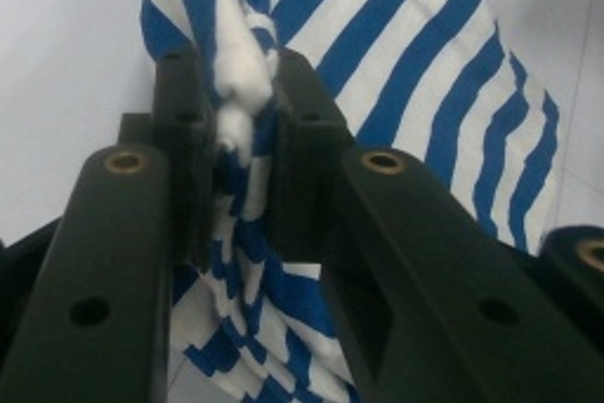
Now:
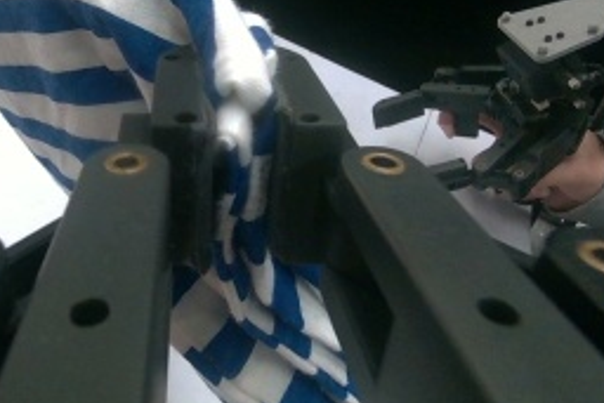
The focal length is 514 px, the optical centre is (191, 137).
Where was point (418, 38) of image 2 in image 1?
out of view
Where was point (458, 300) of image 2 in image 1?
on the gripper
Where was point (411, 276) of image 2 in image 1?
on the gripper
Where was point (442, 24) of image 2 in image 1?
out of view
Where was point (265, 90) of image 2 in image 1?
moved
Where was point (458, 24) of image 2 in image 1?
out of view
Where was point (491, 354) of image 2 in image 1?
on the gripper
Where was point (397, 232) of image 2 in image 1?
on the gripper
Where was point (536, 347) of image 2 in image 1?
on the gripper
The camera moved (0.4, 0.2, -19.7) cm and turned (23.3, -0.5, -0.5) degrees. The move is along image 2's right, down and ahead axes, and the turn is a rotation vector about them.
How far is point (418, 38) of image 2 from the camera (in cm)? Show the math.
In image 1: out of view, so can't triangulate
Depth by eye ≈ 113.6 cm
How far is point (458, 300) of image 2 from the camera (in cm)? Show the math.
In image 1: it moves with the camera, so can't triangulate
Depth by eye ≈ 5.4 cm
